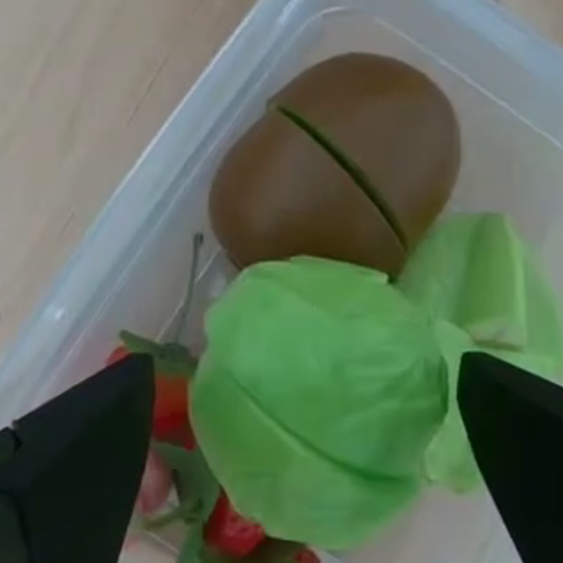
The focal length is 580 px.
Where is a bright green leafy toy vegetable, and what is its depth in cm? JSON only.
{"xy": [319, 385], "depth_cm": 10.2}
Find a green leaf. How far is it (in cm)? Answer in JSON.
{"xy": [197, 487], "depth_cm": 12.9}
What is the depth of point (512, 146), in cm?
18.0
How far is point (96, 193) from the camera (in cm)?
16.5
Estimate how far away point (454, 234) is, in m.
0.142
